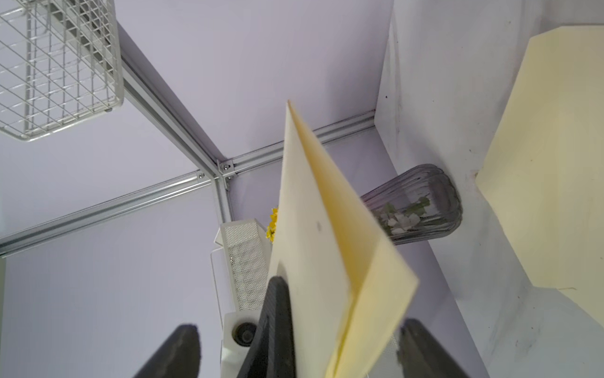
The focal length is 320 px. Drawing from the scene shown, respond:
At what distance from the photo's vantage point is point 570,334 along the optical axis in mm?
313

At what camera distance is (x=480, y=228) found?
0.412 m

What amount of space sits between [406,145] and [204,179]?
1.472 feet

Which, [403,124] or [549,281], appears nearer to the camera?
[549,281]

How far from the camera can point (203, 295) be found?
68.5cm

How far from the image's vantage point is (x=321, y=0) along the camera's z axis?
0.415 meters

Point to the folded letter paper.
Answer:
(320,233)

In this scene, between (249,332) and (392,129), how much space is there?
482mm

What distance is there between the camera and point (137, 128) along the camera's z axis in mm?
533

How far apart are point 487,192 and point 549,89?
0.295 ft

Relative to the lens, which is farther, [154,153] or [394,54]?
[154,153]

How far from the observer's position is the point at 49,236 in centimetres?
74.6

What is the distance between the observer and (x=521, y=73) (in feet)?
0.715

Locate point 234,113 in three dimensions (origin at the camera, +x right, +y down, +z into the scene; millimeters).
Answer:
(-130, -137, 592)

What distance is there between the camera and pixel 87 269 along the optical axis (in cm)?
73.0

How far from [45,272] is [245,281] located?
0.513m

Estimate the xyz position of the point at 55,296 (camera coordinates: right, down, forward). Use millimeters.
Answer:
(-552, 222, 723)
